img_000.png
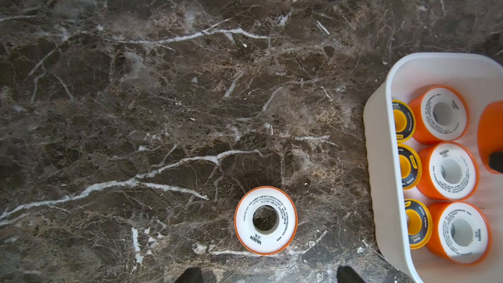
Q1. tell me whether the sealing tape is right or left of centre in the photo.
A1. right

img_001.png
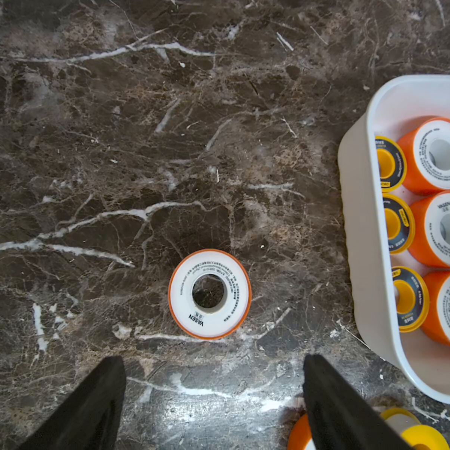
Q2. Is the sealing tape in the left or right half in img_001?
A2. right

